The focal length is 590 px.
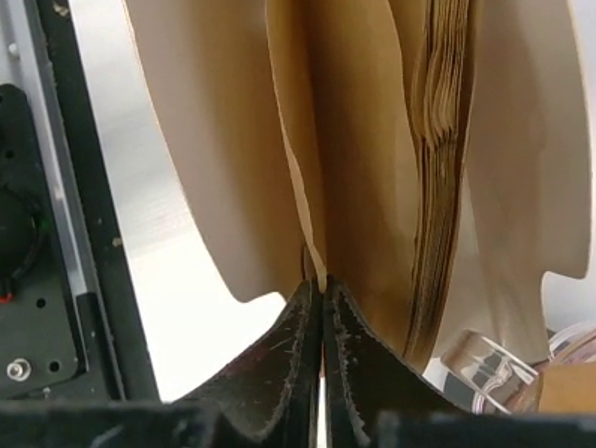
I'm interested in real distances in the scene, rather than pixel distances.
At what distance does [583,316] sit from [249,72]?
0.960ft

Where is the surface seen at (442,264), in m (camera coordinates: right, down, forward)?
(0.031, 0.009, 0.125)

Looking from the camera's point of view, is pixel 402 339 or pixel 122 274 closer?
pixel 402 339

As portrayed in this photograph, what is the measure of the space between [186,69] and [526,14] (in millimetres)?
57

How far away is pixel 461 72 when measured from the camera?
0.10 m

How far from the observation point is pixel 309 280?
140 mm

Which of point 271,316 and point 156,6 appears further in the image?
point 271,316

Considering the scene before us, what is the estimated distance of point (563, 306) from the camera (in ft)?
1.10

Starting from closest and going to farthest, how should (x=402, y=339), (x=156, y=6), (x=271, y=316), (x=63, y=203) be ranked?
1. (x=156, y=6)
2. (x=402, y=339)
3. (x=271, y=316)
4. (x=63, y=203)

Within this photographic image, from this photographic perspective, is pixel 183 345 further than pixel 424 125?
Yes

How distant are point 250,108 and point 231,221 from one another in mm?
23

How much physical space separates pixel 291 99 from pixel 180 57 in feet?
0.09

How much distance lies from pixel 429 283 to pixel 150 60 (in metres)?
0.07

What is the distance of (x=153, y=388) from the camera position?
367 mm

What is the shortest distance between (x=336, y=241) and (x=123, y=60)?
0.31 m

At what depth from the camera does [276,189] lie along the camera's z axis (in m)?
0.13

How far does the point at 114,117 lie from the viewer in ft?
1.31

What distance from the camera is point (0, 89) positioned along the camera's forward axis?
0.40 metres

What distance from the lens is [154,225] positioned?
15.03 inches

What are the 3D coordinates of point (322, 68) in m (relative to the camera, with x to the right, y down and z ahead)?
(0.005, -0.032, 0.121)

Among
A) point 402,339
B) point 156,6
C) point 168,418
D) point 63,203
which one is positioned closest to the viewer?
point 168,418

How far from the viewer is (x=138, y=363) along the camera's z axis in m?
0.37

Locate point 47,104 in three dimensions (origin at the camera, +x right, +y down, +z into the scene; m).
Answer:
(-0.169, -0.081, 0.405)
